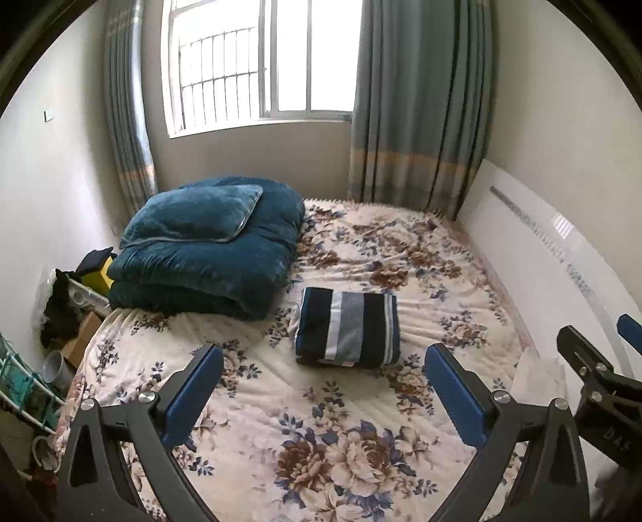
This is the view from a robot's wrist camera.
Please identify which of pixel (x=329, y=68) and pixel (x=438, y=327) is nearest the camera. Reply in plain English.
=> Pixel (x=438, y=327).
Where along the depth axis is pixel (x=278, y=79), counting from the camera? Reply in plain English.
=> The camera is 124.8 cm from pixel (x=278, y=79).
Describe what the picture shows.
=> Black and blue robot gripper fingers reach over a bed with a floral sheet, where a folded striped cloth item lies near a folded teal quilt with a pillow on top, in front of a curtained window.
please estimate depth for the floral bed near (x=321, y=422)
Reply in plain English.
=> 58.2 cm, roughly.
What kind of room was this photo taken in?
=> A bedroom
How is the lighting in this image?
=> Bright daylight, with the window overexposed
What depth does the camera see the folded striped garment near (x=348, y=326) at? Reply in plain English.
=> Depth: 67.8 cm.
